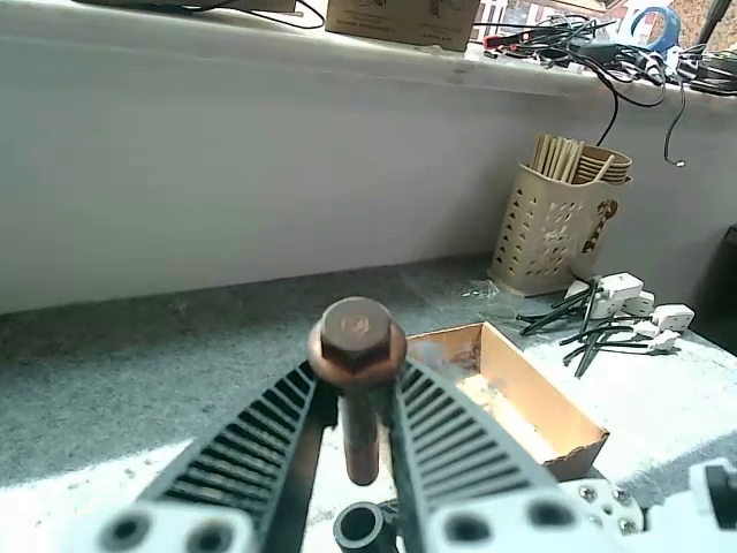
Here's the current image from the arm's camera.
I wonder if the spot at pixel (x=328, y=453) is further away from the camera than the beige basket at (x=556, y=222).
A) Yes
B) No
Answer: B
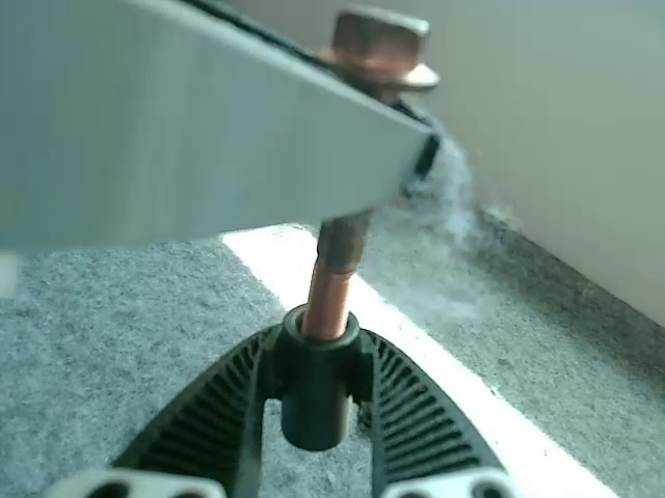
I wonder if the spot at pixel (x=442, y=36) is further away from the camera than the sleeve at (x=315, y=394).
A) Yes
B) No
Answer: A
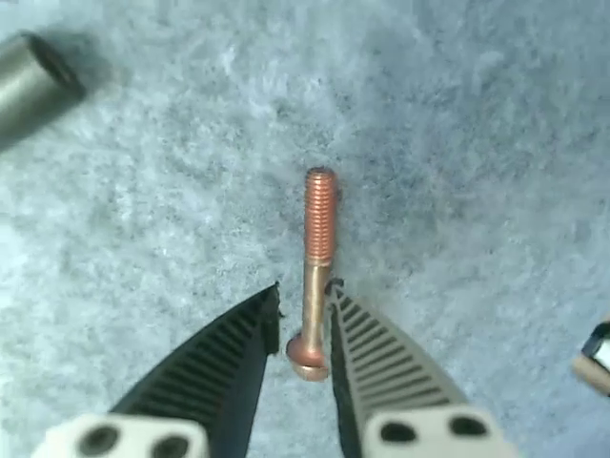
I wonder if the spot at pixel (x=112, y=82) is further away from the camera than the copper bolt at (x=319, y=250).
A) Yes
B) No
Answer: B
